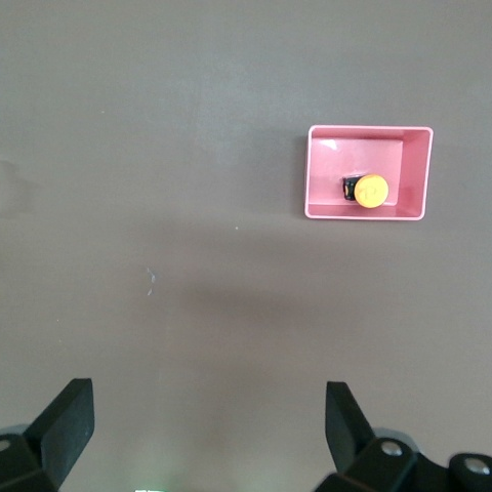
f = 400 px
fingertips to the yellow button under 10 inches? -> Nope
